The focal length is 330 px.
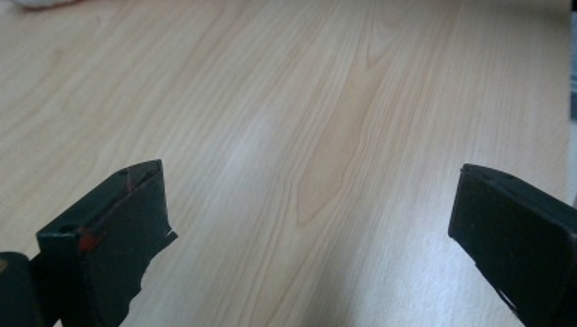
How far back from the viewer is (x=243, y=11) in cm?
26.5

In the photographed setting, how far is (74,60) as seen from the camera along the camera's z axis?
0.238 meters

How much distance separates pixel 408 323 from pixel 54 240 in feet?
0.471

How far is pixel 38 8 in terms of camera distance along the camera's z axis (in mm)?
273

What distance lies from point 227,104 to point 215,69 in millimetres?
35

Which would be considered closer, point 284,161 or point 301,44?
point 284,161

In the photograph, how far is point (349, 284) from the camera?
0.155 metres

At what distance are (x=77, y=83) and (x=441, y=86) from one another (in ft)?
0.829

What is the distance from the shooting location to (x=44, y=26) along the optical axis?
10.26 inches

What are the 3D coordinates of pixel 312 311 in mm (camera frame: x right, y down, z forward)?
(11, 68, 149)

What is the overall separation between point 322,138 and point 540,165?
12.5 centimetres

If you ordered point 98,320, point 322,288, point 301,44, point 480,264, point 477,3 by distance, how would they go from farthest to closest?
point 477,3
point 301,44
point 322,288
point 480,264
point 98,320

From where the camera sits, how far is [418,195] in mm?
179

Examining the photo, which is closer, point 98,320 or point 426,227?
point 98,320

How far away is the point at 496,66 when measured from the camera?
230mm

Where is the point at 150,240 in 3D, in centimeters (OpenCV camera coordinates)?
(-3.7, 2.1, 8.5)

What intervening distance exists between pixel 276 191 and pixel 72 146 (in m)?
0.132

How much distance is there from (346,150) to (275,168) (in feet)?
0.145

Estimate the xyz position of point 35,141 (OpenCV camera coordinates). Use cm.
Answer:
(-16.1, -1.4, 20.0)

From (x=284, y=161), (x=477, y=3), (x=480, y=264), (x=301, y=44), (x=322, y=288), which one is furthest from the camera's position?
(x=477, y=3)

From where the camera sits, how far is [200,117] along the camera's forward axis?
209mm

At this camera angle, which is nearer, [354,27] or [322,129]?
[322,129]

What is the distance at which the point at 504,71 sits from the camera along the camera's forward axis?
22.7 cm
